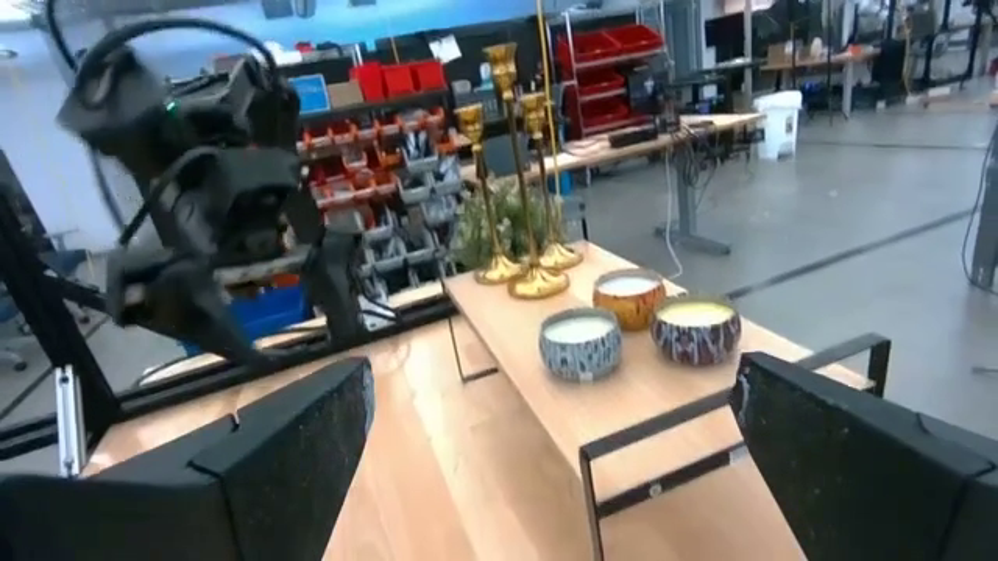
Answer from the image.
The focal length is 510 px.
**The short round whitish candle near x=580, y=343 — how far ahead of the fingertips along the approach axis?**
Estimated 22.3 cm.

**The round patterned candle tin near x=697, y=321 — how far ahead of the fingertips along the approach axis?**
Estimated 22.5 cm.

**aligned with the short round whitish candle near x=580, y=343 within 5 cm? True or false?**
false

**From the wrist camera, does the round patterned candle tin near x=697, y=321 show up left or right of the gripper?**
From what I can see, right.

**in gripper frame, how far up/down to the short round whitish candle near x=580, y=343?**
You'd move 10.8 cm down.

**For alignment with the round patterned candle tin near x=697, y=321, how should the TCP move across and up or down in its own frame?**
It's 12.5 cm right and 9.2 cm down in the gripper's frame.

